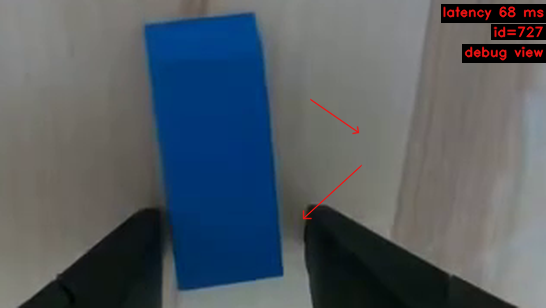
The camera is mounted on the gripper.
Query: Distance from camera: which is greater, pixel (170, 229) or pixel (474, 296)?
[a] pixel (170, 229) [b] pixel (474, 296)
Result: [a]
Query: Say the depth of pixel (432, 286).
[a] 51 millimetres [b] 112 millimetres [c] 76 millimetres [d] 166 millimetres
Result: [c]
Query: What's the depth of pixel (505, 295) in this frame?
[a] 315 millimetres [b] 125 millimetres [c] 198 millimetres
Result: [b]
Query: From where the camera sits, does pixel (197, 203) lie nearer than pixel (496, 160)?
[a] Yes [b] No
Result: [a]
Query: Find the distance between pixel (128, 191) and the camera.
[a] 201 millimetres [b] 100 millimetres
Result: [b]
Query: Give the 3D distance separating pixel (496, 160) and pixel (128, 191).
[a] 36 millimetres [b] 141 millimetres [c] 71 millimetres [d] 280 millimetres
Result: [c]
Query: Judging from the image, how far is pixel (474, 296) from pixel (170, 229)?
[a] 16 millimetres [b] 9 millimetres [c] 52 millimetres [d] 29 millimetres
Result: [c]
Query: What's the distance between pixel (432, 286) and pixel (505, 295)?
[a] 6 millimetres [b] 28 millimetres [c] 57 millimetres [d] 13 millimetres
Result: [c]
